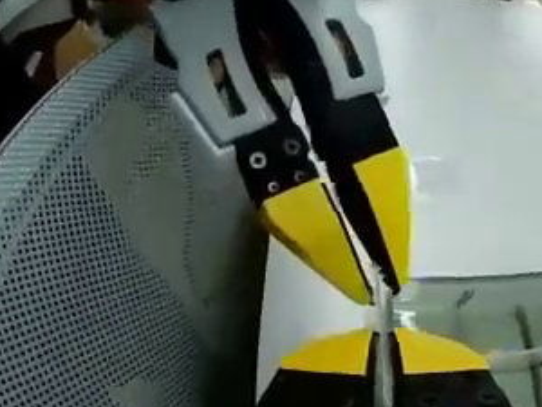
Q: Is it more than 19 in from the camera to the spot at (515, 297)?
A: no
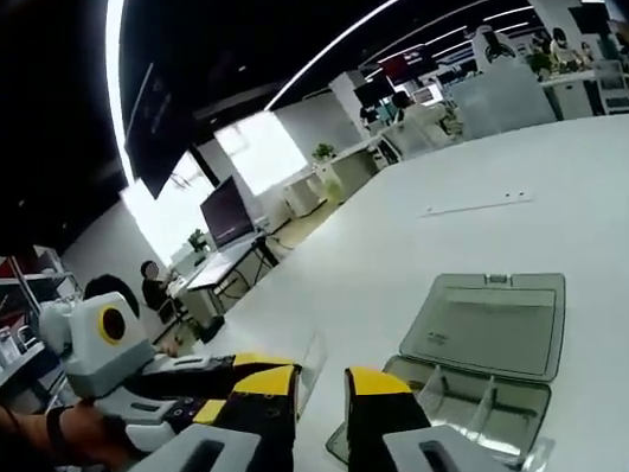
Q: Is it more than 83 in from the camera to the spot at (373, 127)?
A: yes
